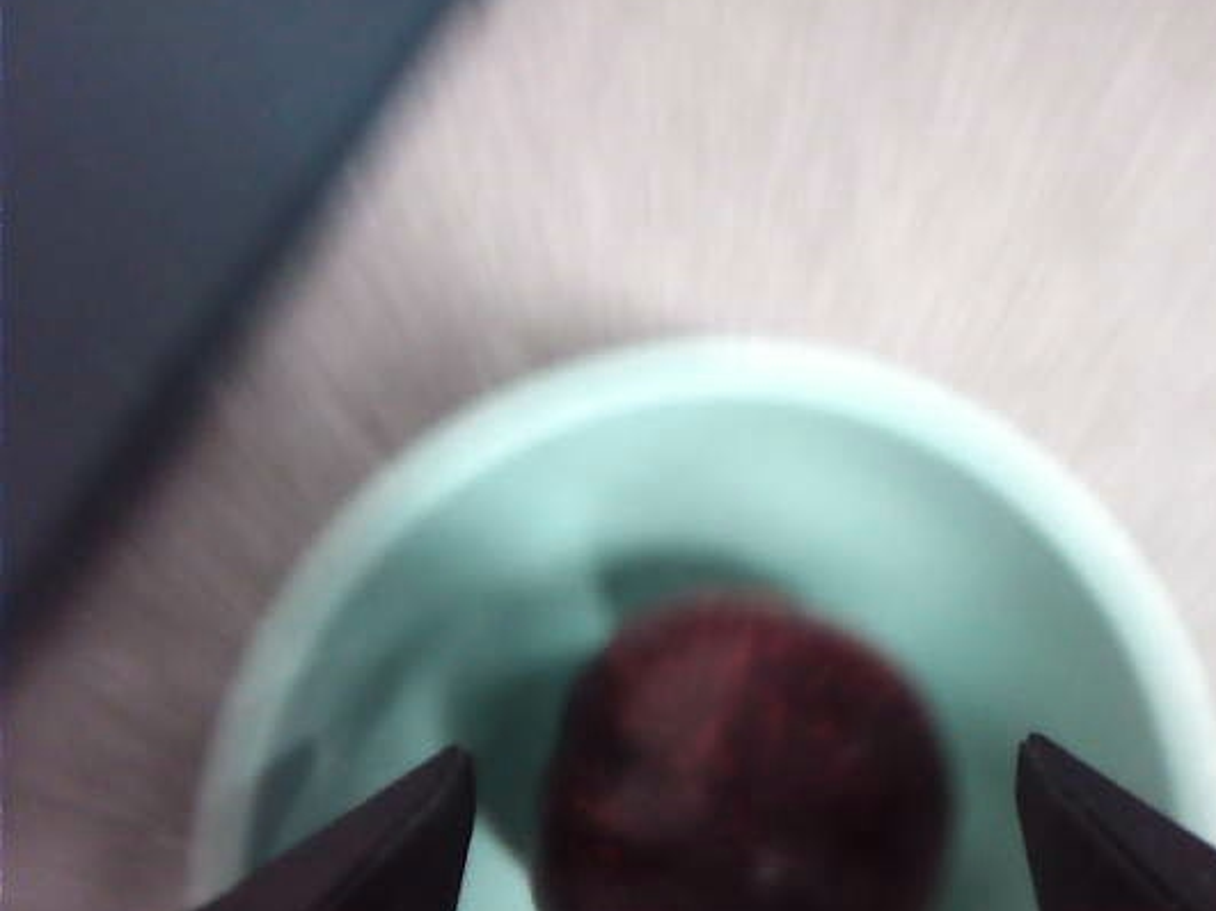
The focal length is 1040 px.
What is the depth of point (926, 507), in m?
0.150
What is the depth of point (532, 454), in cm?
13.6
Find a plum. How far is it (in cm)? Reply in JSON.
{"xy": [745, 816], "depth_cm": 12.2}
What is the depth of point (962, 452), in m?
0.139
